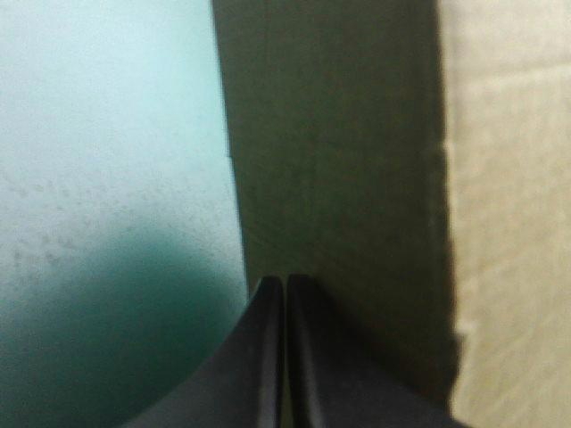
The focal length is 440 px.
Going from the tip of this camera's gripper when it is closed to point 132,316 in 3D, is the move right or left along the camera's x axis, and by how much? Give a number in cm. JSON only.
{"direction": "left", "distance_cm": 10.7}

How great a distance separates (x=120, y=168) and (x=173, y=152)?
0.199 ft

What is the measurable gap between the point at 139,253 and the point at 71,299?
0.061m

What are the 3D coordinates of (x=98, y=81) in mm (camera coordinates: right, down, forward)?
(-162, -98, 394)

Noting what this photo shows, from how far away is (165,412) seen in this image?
0.201ft

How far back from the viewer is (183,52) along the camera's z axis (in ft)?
1.628

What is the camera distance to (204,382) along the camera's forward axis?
0.070m

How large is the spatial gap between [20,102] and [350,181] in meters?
0.325

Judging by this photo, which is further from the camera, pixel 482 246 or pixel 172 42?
pixel 172 42

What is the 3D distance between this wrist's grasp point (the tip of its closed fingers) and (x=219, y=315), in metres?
0.259

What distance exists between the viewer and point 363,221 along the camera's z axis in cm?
9.2

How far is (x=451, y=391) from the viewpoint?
0.079 meters

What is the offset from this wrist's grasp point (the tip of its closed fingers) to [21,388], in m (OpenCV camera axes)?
(-0.148, 0.079, 0.130)

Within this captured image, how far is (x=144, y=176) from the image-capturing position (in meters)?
0.378

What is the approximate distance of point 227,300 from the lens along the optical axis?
1.232 ft

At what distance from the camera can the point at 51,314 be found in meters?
0.279

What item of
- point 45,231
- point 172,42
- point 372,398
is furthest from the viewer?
point 172,42

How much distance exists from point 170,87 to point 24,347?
28.0cm

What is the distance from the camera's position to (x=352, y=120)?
0.090 metres

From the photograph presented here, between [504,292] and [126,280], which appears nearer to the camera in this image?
[504,292]

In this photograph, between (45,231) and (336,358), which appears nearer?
(336,358)

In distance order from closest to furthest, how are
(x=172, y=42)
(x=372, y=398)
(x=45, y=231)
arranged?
(x=372, y=398) → (x=45, y=231) → (x=172, y=42)

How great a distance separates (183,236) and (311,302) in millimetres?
292

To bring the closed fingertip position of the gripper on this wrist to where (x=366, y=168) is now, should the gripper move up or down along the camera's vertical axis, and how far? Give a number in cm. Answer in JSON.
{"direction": "up", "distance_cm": 3.6}

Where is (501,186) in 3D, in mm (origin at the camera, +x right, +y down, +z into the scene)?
(39, -1, 78)

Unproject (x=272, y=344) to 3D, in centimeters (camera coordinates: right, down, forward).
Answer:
(-0.2, 2.9, 8.4)

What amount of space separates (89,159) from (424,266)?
32.7 cm
